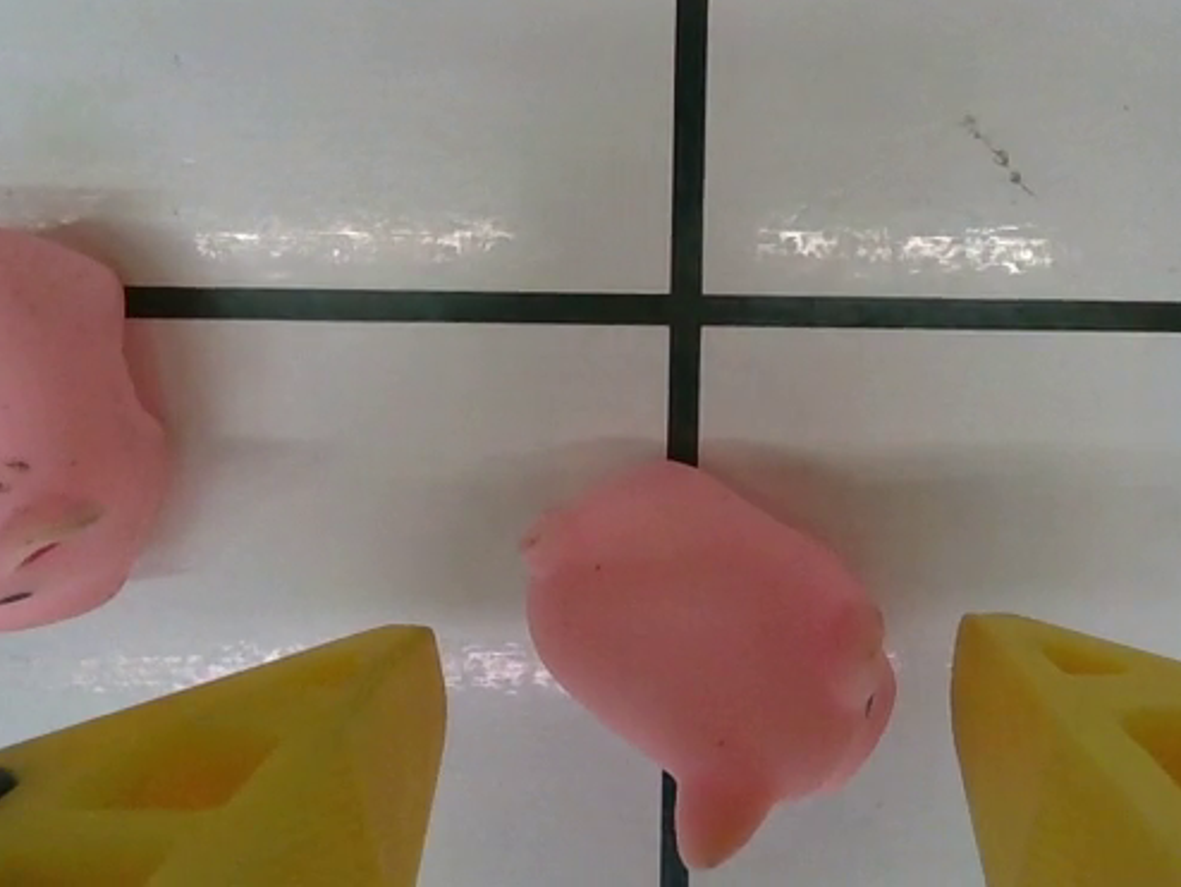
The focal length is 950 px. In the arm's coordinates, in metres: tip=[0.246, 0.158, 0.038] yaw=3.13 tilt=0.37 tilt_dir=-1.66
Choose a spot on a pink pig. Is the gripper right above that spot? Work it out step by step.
Pink pig: at (704, 625)
Where the gripper would land: (692, 642)
Gap right in the picture ≈ 0.001 m
Gap up in the picture ≈ 0.001 m
Picture right, in the arm's axes = (cos(yaw), sin(yaw)) = (cos(3.13), sin(3.13)) = (-1.000, 0.012)
Picture up, in the arm's axes = (-sin(yaw), cos(yaw)) = (-0.012, -1.000)
Move = gap right × picture right + gap up × picture up = 0.001 × (-1.000, 0.012) + 0.001 × (-0.012, -1.000) = (-0.001, -0.001) m
Goal = tip + move = (0.246, 0.158) + (-0.001, -0.001) = (0.245, 0.157) m
Distance to move = √((-0.001)² + (-0.001)²) = 0.001 m
Lined up (within 0.02 m)? 0.001 < 0.02, so yes
